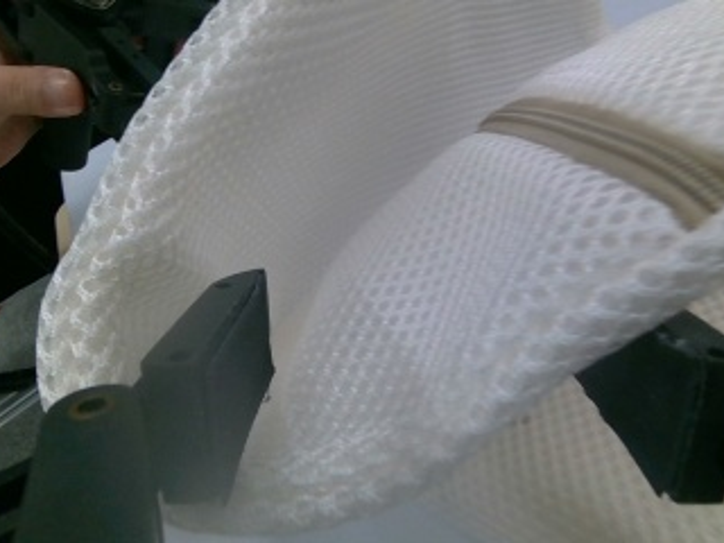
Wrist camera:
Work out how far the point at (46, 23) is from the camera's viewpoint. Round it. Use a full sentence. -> The depth of the point at (46, 23) is 0.24 m.
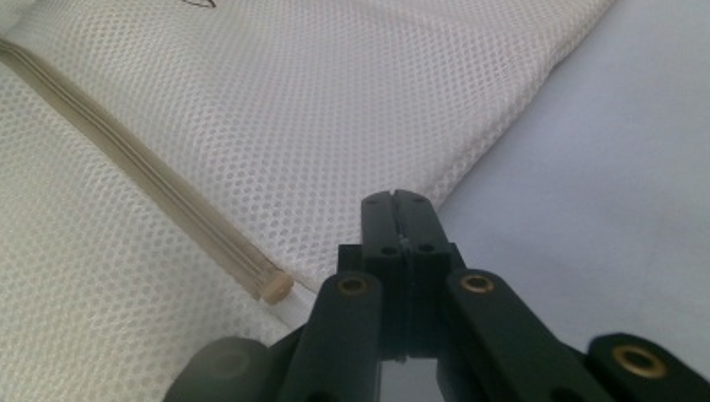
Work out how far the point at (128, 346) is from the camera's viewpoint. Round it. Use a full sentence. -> The depth of the point at (128, 346) is 0.11 m.
